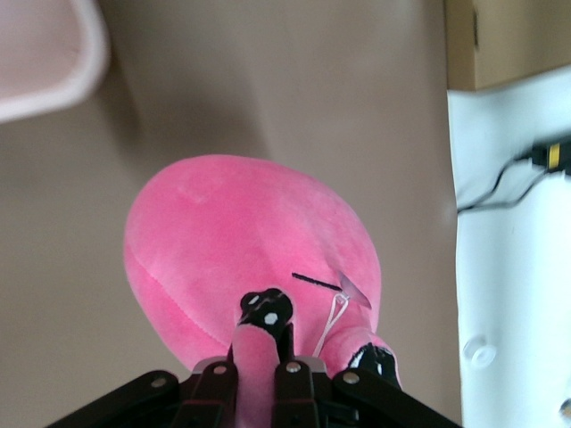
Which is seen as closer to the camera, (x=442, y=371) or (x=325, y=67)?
(x=325, y=67)

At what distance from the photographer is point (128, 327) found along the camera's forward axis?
0.527m

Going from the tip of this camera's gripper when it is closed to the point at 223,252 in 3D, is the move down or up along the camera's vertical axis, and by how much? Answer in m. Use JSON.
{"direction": "up", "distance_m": 0.040}

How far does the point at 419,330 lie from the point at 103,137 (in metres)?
0.639

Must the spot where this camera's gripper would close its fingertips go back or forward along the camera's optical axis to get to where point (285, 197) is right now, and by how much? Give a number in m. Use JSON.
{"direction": "forward", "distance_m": 0.048}

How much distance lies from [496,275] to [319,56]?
0.554 m

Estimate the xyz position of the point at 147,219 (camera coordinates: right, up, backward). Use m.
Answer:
(-0.086, -0.003, -0.212)

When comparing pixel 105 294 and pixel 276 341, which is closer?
pixel 276 341

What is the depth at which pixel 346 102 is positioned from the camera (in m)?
0.506

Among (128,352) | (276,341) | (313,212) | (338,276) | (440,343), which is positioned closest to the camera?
(276,341)

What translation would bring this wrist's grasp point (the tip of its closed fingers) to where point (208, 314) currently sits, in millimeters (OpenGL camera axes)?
(-27, 12, -1)

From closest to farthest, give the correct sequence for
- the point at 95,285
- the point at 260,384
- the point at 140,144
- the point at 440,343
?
the point at 260,384 < the point at 140,144 < the point at 95,285 < the point at 440,343

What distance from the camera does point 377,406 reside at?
0.314 feet

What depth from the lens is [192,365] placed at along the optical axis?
6.72 inches

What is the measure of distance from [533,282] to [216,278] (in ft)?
2.610

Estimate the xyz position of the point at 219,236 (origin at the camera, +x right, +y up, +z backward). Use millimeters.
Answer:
(-37, -12, -188)

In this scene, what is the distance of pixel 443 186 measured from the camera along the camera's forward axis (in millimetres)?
590

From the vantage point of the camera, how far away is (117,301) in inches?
20.14

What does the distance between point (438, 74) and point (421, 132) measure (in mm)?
89

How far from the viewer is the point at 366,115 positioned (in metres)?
0.519

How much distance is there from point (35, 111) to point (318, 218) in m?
0.404

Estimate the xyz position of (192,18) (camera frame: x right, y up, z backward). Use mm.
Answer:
(-119, 246, -427)

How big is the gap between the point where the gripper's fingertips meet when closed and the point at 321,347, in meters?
0.027

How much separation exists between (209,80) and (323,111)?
0.541 ft

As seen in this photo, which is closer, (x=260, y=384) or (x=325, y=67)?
(x=260, y=384)

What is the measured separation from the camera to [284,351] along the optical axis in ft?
0.427

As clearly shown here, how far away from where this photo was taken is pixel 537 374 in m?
0.828
